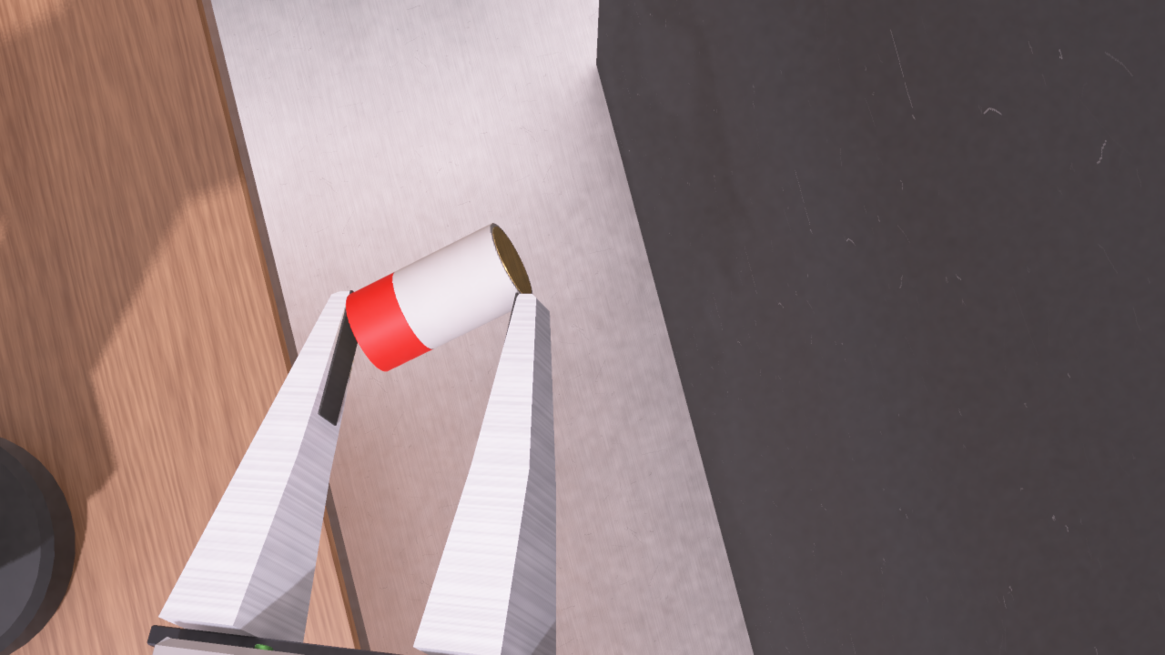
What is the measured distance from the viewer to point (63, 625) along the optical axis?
0.67 meters

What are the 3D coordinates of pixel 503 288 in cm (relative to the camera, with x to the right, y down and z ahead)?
(-2.3, -1.1, 49.2)

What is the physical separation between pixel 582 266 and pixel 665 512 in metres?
0.25

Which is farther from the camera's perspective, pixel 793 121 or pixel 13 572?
pixel 793 121

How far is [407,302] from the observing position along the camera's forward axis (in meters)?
0.50

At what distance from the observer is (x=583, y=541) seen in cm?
161.8

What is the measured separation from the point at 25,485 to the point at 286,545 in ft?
0.66

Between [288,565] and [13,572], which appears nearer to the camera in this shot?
[288,565]

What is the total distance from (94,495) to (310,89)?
1027 millimetres

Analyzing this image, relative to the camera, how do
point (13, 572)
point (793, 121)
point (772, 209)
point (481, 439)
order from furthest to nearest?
1. point (772, 209)
2. point (793, 121)
3. point (13, 572)
4. point (481, 439)

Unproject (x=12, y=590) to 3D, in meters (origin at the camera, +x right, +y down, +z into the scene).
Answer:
(-0.215, 0.099, 0.641)

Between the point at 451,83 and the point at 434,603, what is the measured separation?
49.43 inches

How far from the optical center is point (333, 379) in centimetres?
50.7

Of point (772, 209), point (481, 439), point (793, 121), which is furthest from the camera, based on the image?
point (772, 209)

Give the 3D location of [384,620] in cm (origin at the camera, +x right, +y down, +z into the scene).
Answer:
(-18.8, 27.8, 161.0)

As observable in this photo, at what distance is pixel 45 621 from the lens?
0.67 meters

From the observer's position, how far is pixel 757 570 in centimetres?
134.9

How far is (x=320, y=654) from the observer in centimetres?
46.6

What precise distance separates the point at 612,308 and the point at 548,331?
1.15 m

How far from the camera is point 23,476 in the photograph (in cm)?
64.7

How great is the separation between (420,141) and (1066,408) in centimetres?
127.8

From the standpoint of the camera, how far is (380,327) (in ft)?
1.63
